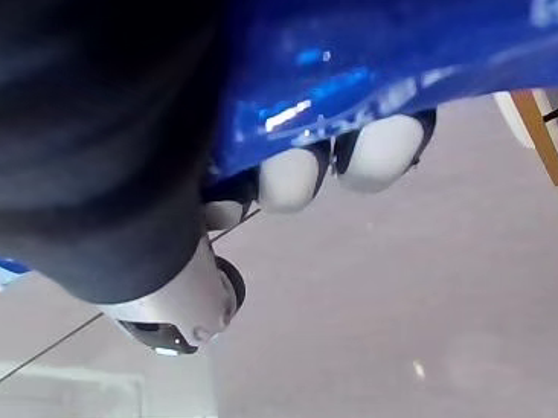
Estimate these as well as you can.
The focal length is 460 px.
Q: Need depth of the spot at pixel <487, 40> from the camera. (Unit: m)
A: 0.075
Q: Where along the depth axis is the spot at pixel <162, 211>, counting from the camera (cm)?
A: 7.5
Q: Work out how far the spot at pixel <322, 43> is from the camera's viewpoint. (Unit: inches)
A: 3.1
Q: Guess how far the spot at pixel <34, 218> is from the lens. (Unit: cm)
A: 6.4
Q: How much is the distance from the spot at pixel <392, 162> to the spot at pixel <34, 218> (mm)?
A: 78
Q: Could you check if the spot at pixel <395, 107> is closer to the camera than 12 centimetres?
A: Yes
